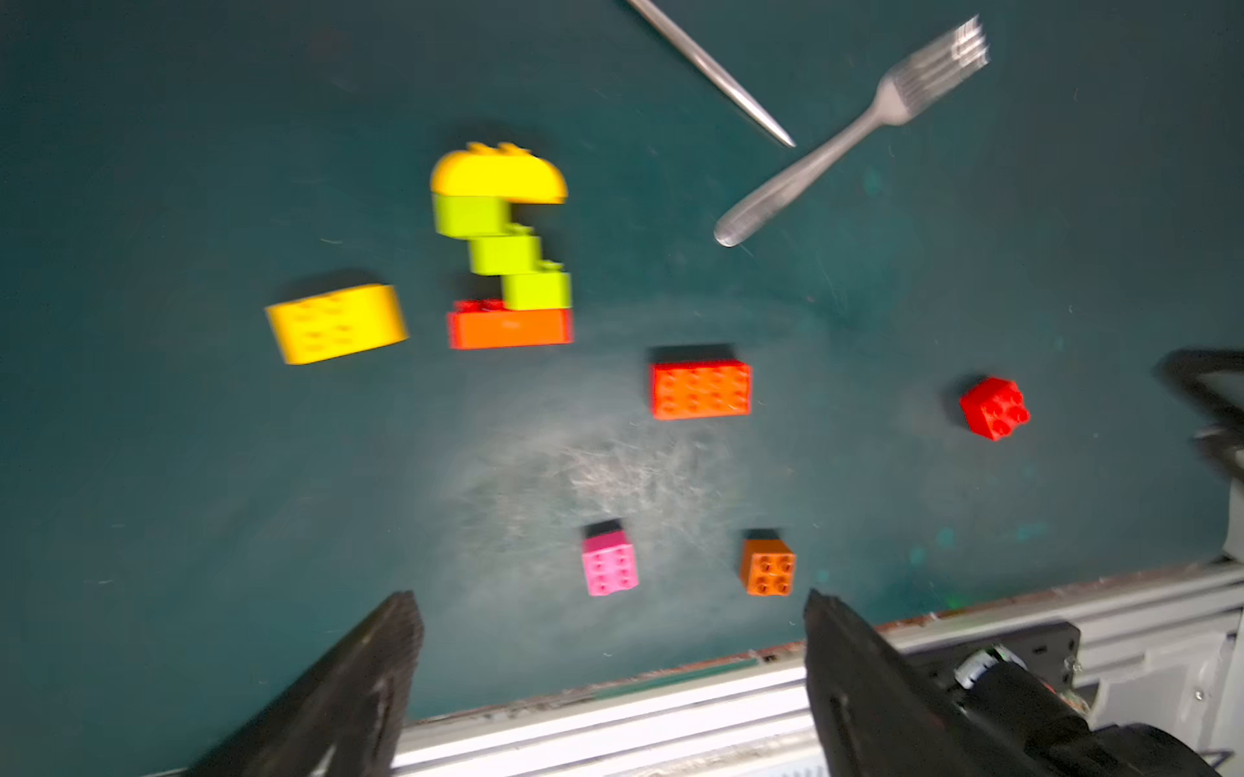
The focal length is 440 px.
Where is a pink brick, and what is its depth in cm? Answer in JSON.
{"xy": [609, 561], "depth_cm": 30.3}
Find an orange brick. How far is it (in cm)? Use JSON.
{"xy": [768, 566], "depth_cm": 32.3}
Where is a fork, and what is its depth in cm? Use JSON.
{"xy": [854, 131], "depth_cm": 28.8}
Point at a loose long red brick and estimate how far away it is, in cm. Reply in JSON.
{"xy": [700, 389], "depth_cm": 28.9}
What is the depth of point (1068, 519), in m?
0.384
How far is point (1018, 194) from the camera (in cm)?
31.7
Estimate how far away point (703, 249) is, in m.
0.291
